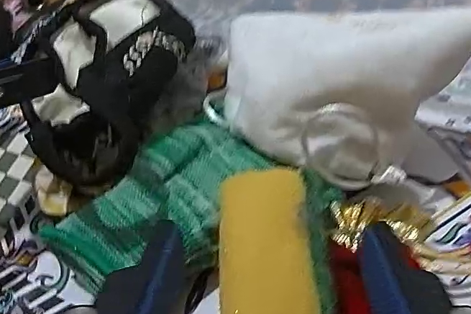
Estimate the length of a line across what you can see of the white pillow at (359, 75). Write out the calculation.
Physical span ≈ 6.6 cm
Endpoints: (357, 13), (363, 186)
Apparent span = √((363 − 357)² + (186 − 13)²) = 173 px
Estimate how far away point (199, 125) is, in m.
0.185
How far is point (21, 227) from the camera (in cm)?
19.5
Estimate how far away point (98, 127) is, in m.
0.158
